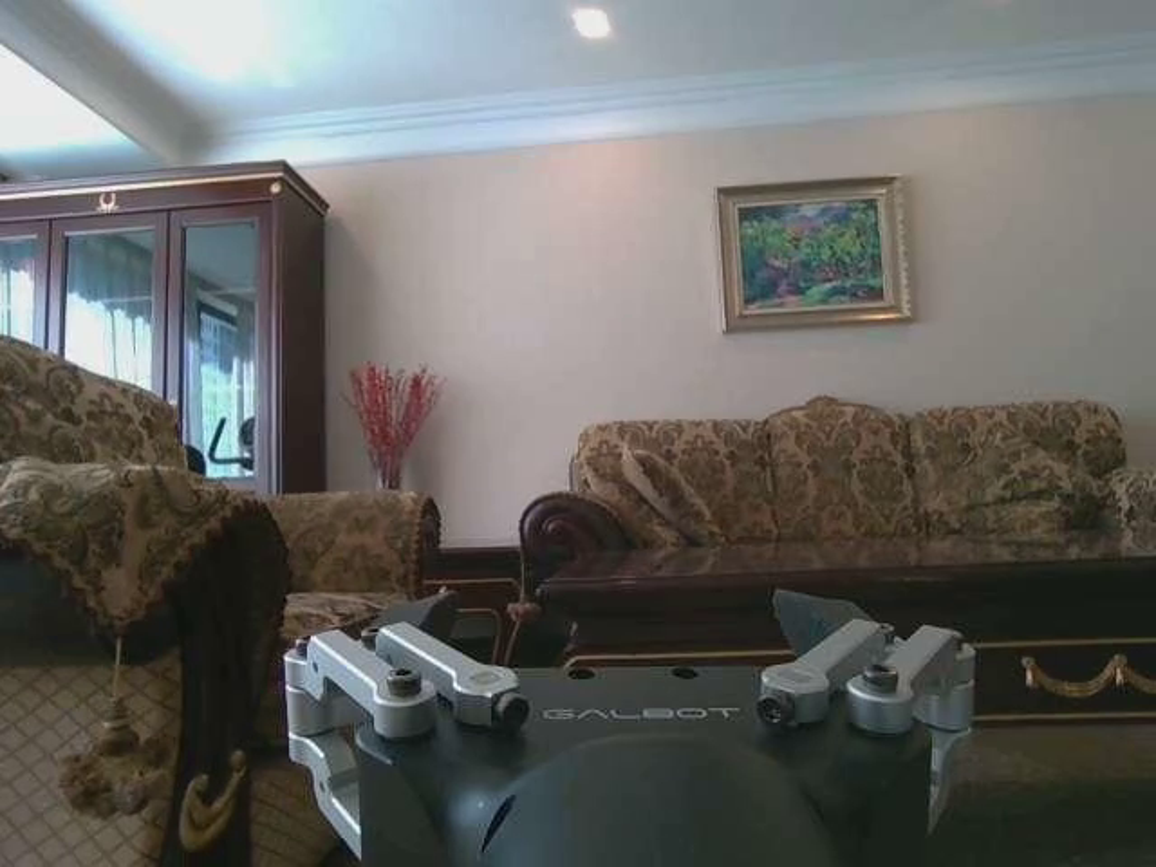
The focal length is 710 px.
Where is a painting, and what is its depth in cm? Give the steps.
Position in the image: (813, 250)
Opposite edges: (722, 260), (907, 247)
Size in pixels = √((907 - 722)² + (260 - 247)²) = 185 px
Real size ≈ 75.2 cm
Distance = focal length × real size / size in pixels = 710 × 75.2 / 185 = 288.6 cm
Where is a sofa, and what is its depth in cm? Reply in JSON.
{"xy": [849, 474], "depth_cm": 254.4}
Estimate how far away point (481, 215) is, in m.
3.087
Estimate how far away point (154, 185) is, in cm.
275.3
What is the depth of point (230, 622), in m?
0.856
